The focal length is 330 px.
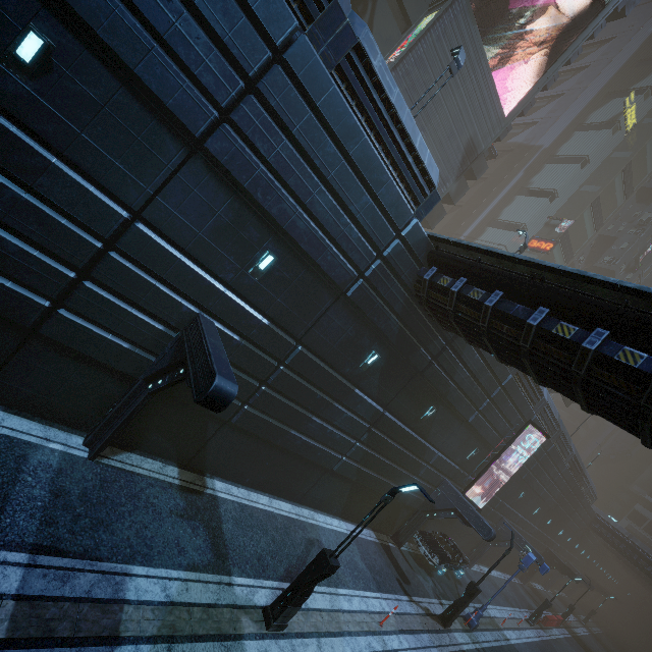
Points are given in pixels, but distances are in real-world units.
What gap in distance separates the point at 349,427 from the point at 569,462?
27.8m

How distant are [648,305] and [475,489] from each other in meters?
19.6

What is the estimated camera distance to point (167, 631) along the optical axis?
6.98 metres

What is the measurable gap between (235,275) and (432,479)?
16825 mm

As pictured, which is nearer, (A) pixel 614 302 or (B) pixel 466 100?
(A) pixel 614 302

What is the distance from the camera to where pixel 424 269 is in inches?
472

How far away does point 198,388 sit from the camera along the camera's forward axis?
266 inches

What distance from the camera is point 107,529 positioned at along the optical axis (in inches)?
307

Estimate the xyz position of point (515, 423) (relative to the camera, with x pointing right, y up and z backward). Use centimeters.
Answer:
(1218, -624, -2091)

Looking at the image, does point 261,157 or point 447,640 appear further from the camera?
point 447,640

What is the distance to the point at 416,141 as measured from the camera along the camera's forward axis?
10750 mm

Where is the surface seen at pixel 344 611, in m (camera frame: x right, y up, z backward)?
(0.67, -10.18, -11.61)

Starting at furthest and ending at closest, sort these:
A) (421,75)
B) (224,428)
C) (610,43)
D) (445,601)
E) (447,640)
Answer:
1. (610,43)
2. (421,75)
3. (445,601)
4. (447,640)
5. (224,428)

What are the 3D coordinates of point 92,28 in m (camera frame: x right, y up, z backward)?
(-4.47, 5.69, -6.23)

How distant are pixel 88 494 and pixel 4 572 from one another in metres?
2.31

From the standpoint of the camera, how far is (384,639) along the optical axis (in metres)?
12.0

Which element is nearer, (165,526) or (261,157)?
(261,157)

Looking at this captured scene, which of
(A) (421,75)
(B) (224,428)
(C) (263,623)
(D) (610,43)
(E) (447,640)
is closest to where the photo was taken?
(C) (263,623)

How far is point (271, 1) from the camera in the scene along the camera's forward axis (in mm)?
7199

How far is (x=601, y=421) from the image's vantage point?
2837 inches

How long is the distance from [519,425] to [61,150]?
24.9 metres

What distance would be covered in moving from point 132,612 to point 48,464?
13.2ft

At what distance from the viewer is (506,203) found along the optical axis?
46656mm
